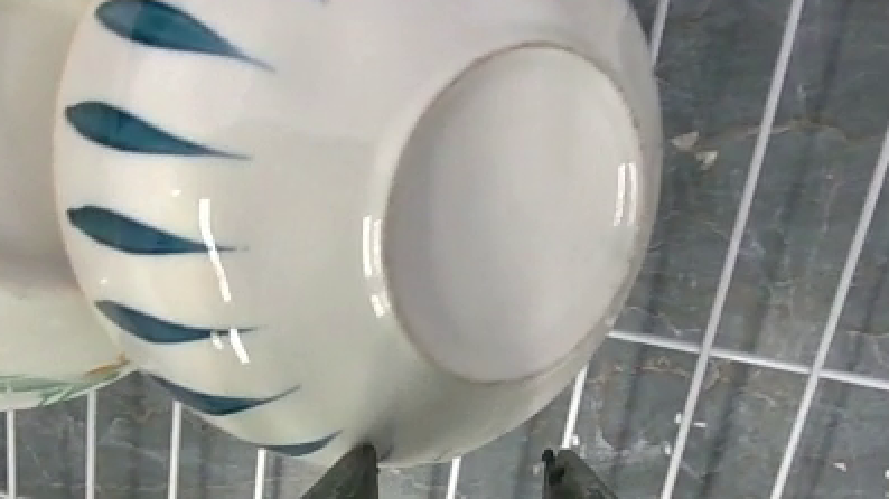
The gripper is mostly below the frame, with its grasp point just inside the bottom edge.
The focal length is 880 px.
How far off is the small round white ceramic bowl at (359, 133) from the hand's fingertips? Answer in centimetres. Digits only. -> 6.1
